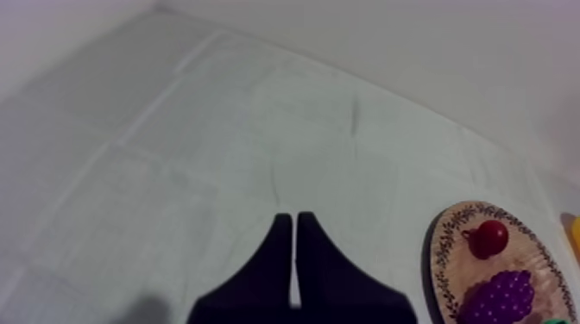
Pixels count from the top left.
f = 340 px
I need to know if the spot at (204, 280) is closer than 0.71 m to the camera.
yes
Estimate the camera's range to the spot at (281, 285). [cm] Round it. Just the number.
8
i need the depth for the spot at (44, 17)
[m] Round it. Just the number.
0.38
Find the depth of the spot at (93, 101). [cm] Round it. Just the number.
41
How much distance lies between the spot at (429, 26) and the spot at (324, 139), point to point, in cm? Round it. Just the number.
32
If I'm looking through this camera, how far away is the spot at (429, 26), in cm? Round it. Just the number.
56
